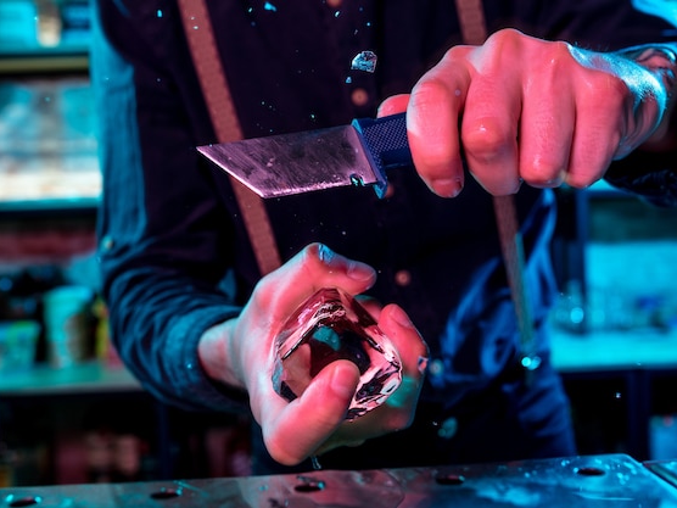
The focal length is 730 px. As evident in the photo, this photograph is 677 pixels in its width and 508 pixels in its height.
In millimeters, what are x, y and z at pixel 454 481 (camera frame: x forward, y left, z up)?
(409, -65, -128)

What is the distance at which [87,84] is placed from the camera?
1.67 meters

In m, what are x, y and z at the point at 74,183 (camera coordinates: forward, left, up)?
(1.68, 0.60, 0.16)

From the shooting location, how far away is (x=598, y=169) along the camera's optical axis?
33 cm

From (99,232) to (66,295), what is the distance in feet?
2.88

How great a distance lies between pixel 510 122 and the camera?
31cm

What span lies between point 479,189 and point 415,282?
99 mm

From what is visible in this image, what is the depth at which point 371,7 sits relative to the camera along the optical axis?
45 centimetres

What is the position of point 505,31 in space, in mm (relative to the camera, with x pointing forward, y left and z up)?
(332, -76, 101)

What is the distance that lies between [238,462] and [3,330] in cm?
59

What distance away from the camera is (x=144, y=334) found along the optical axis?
0.63 m

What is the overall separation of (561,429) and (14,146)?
139 centimetres

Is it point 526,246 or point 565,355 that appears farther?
point 565,355

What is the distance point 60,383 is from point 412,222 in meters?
1.20

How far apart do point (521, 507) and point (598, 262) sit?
5.20 feet

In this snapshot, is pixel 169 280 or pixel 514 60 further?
pixel 169 280

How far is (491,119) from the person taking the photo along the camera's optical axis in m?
0.30

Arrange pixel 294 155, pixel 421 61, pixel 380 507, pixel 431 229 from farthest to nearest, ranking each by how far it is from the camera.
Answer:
pixel 431 229 → pixel 421 61 → pixel 380 507 → pixel 294 155

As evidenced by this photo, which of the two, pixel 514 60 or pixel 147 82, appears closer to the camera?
pixel 514 60

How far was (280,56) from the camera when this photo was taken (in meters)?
0.34

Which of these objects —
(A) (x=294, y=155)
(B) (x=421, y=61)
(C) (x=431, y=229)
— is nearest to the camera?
(A) (x=294, y=155)

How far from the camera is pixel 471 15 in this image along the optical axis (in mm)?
514

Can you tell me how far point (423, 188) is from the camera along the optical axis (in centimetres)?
41
